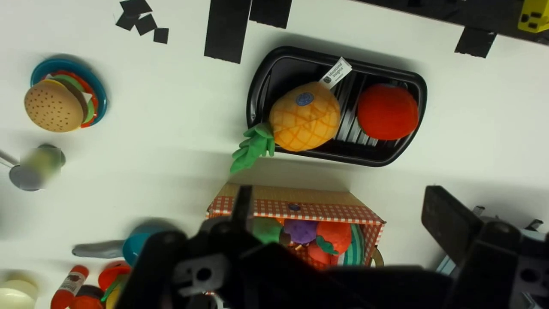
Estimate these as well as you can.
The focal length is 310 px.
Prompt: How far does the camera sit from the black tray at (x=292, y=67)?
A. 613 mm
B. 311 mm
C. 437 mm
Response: C

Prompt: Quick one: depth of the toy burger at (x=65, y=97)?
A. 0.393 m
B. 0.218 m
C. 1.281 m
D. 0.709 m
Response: A

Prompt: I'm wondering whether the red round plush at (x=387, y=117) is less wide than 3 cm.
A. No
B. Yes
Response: A

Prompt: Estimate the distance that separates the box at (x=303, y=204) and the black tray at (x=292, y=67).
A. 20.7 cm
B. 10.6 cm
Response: A

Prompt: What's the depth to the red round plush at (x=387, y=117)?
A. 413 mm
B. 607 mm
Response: A

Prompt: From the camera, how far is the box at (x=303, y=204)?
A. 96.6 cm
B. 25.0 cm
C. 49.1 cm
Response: C

